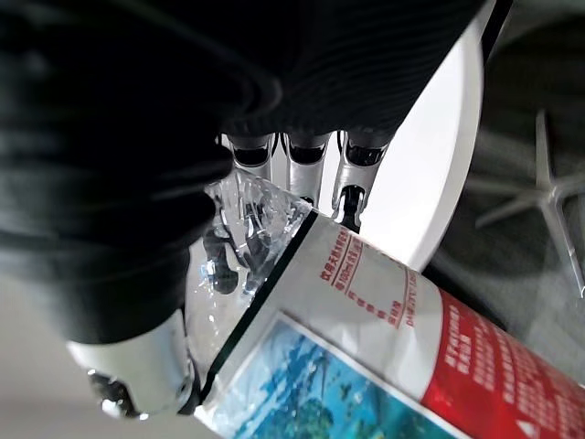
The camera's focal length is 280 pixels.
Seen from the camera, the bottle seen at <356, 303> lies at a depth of 4 in.
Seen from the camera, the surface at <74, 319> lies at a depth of 2 in.
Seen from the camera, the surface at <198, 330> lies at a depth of 3 in.
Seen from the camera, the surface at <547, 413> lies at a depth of 3 in.
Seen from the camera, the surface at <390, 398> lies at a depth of 3 in.
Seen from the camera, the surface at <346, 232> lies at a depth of 4 in.
